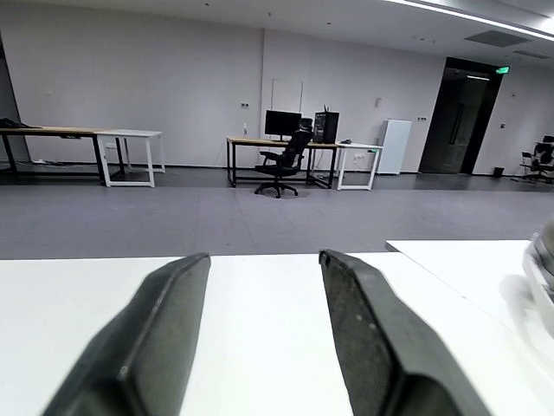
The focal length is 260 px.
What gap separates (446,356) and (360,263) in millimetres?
31

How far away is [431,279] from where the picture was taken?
1.267 feet

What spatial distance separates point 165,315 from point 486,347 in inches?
13.20

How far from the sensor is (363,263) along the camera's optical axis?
7.8 cm

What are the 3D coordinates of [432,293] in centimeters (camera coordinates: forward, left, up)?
(35.4, -21.3, -8.9)

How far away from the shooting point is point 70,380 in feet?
0.160

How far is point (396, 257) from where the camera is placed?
0.445 meters

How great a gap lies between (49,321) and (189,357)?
0.945 ft

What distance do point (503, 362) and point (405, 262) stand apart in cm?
19.5

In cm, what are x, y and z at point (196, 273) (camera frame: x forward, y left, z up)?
(8.4, 2.5, -1.5)

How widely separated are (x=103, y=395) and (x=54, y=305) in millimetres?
324

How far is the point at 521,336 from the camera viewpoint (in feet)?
0.935

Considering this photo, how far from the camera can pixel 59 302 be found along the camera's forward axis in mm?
292

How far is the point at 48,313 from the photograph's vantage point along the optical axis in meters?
0.278

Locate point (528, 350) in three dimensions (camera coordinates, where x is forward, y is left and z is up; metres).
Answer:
(0.266, -0.263, -0.127)

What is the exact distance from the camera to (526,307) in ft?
1.090

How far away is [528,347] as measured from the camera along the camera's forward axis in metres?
0.270
